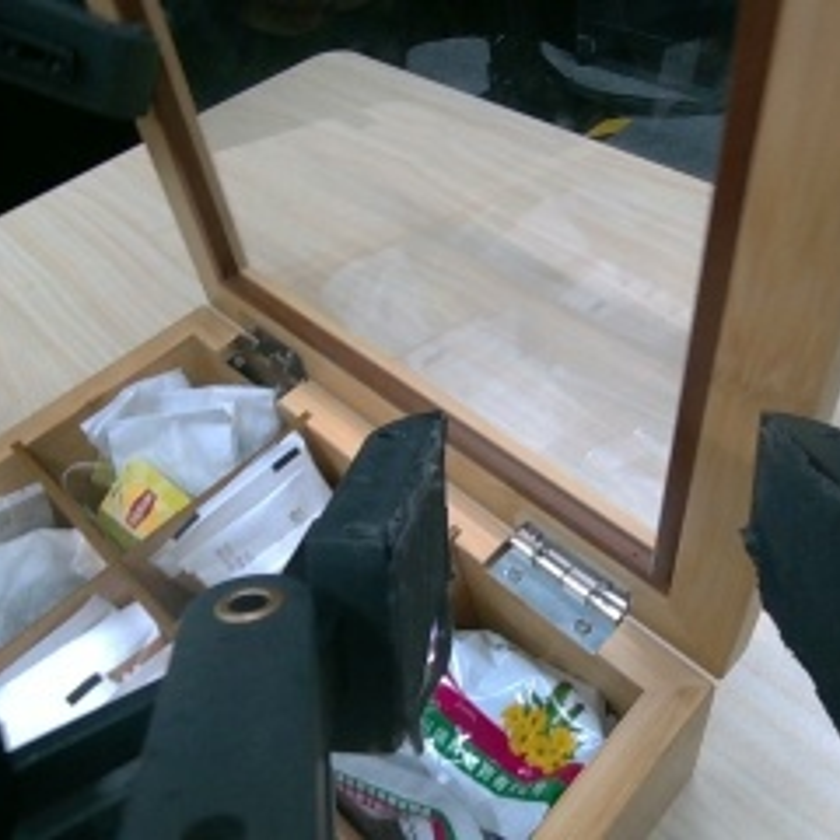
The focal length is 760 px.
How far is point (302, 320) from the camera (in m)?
0.251
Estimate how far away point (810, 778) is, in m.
0.233
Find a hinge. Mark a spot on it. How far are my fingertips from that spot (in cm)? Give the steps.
Where the fingertips would meet: at (593, 477), depth ≈ 11.2 cm
Hinge: at (558, 586), depth ≈ 20.0 cm
Ahead = object depth − fingertip depth = 20.0 − 11.2 = 8.8 cm
Right of the fingertips ≈ -0.2 cm
Down from the fingertips ≈ 3.5 cm
Straight-line distance = √(ahead² + right² + down²) = √(8.8² + (-0.2)² + 3.5²) = 9.5 cm
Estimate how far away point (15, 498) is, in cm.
24.3
